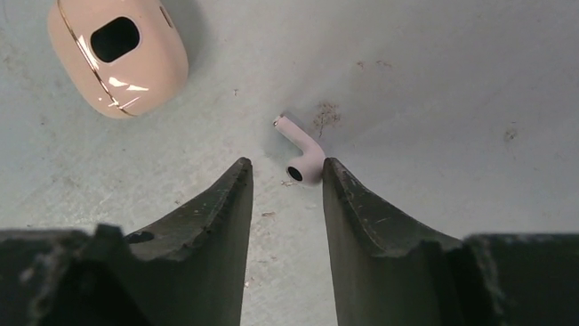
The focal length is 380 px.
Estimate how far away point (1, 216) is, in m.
0.192
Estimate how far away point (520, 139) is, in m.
0.147
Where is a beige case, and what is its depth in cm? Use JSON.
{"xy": [113, 32], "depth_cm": 13.6}
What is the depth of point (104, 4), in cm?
13.5
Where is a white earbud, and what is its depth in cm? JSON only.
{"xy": [304, 166], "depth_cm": 16.0}
